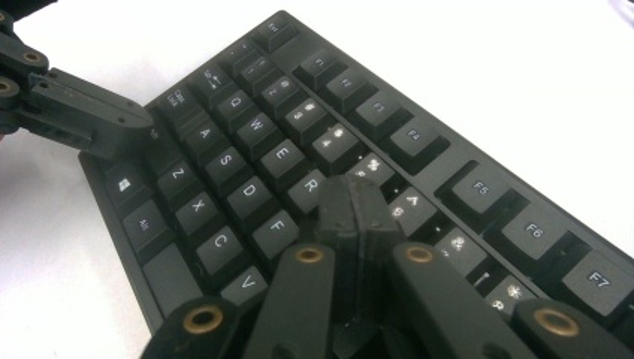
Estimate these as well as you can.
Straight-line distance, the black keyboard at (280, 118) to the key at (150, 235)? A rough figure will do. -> 3 inches.
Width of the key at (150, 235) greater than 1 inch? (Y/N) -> N.
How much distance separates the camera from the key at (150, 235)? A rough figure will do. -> 5 inches.
